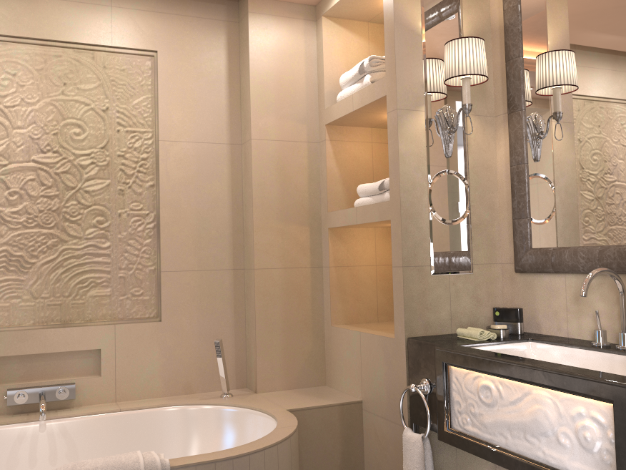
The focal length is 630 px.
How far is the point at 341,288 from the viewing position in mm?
3197

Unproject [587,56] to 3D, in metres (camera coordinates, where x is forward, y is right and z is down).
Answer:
(2.29, 0.99, -0.64)

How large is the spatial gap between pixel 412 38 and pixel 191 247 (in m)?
1.43

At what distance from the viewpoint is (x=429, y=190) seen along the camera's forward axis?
8.60ft

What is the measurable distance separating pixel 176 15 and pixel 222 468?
7.15ft

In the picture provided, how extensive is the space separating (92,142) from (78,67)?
360mm

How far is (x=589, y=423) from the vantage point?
1.68 meters

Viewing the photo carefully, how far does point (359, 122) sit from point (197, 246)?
102cm

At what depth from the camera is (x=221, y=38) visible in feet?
10.6

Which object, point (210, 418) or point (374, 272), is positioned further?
point (374, 272)

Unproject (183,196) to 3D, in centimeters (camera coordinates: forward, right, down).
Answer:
(312, -64, -19)

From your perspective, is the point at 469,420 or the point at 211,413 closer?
the point at 469,420

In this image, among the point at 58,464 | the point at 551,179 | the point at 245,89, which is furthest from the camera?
the point at 245,89

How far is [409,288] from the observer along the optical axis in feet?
8.39

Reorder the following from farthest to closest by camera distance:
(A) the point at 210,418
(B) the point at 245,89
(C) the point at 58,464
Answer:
(B) the point at 245,89 → (A) the point at 210,418 → (C) the point at 58,464

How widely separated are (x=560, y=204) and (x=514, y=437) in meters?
0.93

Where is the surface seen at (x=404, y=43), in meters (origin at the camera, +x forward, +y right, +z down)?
(2.61, 0.38, -0.79)

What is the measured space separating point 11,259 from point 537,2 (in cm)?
248

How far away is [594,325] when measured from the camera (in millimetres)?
2304

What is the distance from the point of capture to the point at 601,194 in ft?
7.38

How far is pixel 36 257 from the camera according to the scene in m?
2.86

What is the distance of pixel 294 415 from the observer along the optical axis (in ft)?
8.56
